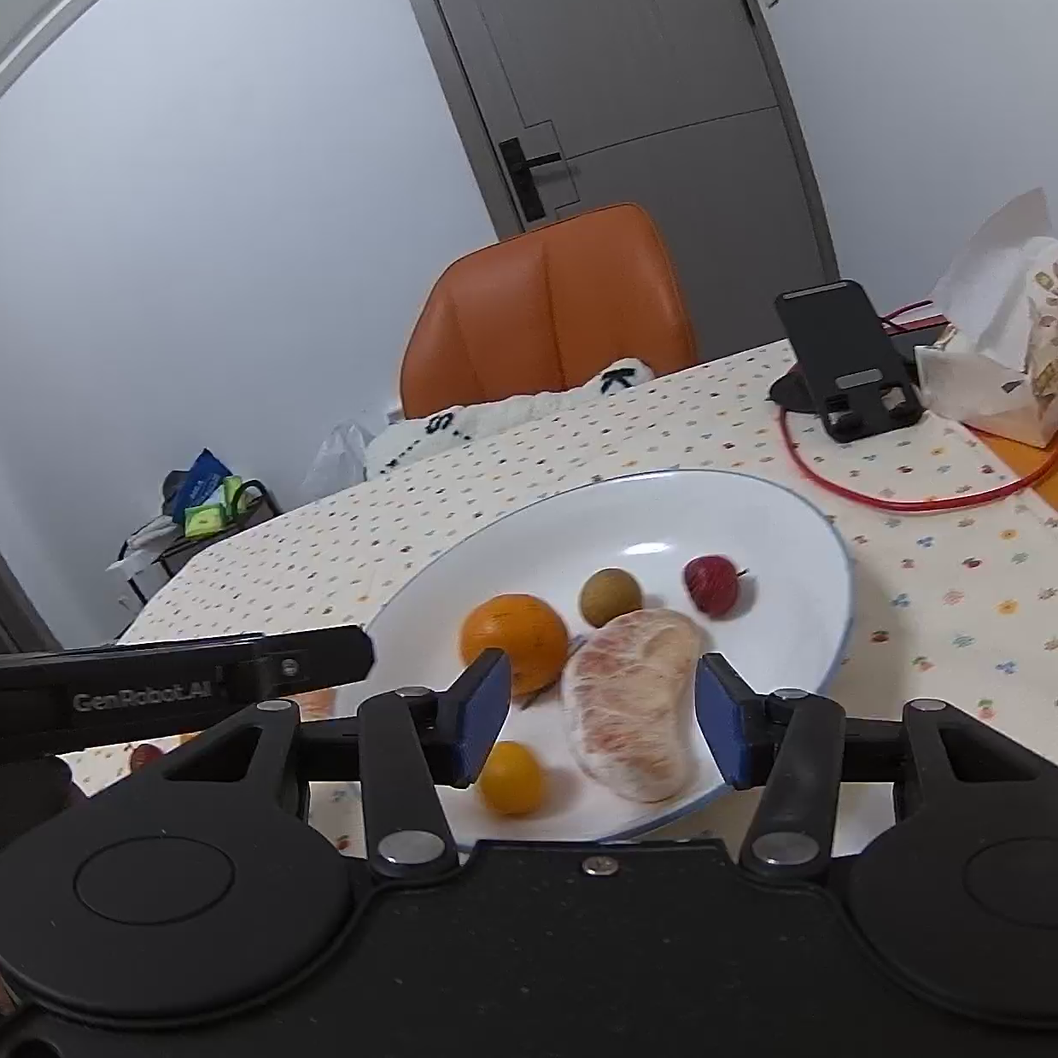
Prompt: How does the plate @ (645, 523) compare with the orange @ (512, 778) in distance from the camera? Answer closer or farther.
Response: farther

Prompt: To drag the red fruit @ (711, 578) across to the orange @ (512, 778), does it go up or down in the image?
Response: down

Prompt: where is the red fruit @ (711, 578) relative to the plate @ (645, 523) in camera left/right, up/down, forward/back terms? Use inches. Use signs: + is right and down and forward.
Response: +0.9, +0.8, -2.1

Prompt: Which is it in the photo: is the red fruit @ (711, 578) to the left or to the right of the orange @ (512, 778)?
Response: right

